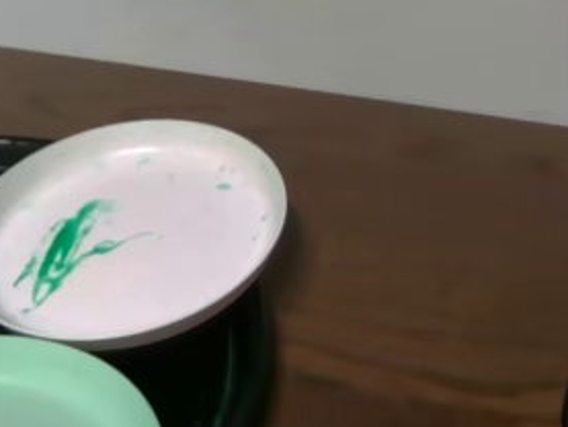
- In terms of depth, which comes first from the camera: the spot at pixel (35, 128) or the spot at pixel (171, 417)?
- the spot at pixel (171, 417)
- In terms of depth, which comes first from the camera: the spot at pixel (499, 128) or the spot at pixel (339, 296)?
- the spot at pixel (339, 296)
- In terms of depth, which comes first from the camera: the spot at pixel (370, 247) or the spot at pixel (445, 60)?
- the spot at pixel (370, 247)
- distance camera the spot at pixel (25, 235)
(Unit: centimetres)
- 37.8 cm
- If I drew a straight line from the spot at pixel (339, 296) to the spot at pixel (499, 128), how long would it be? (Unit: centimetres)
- 28.8 cm
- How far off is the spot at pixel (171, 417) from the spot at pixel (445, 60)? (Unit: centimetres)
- 41.2 cm
